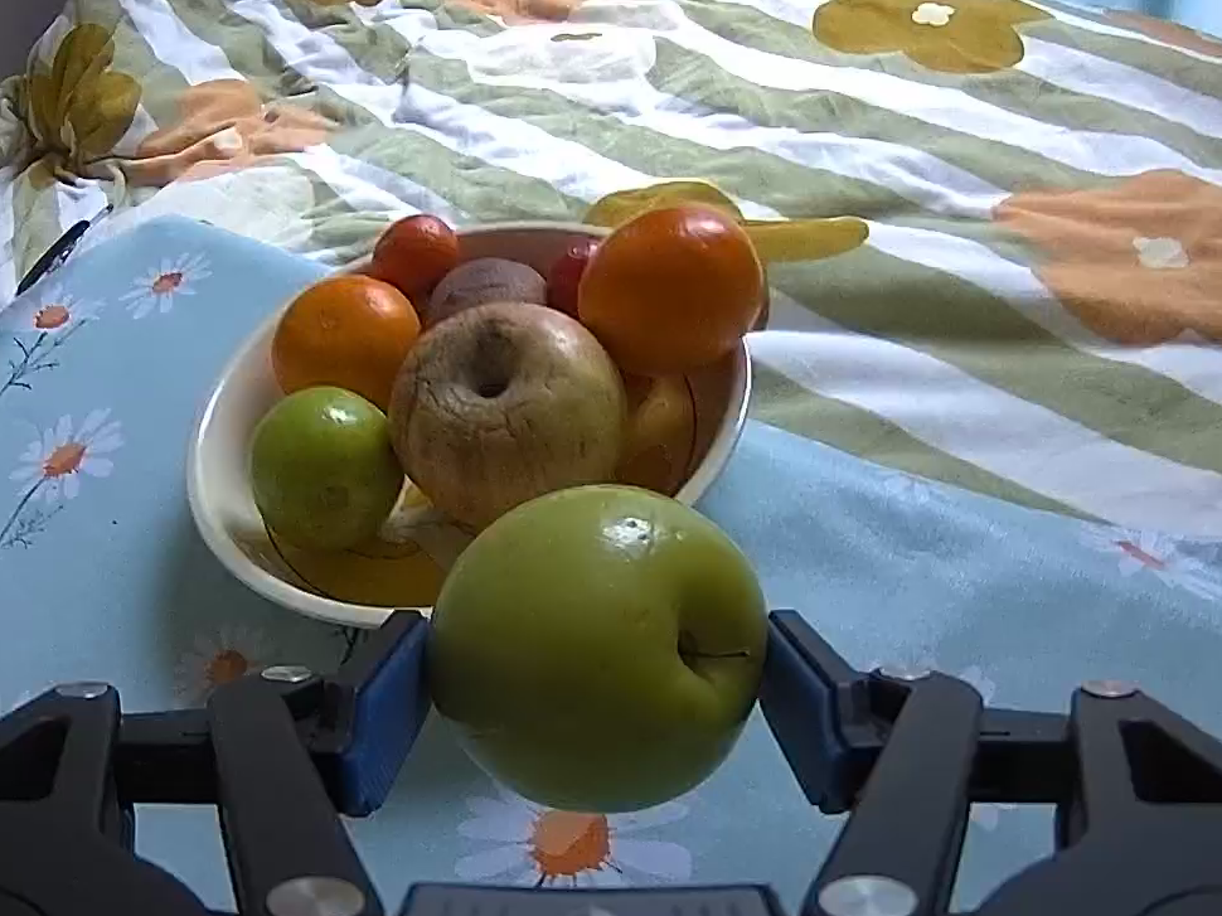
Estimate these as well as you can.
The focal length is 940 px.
1. distance the bed located at (x=1018, y=139) and the green apple located at (x=597, y=643)
~84.8 centimetres.
2. Edge to edge, how wide is the green apple located at (x=597, y=643)?
~4.6 centimetres.
3. What is the distance between the camera and the green apple located at (x=597, y=643)?
~11.5 centimetres.
4. depth from camera for the bed located at (x=1018, y=139)
~80.1 centimetres.
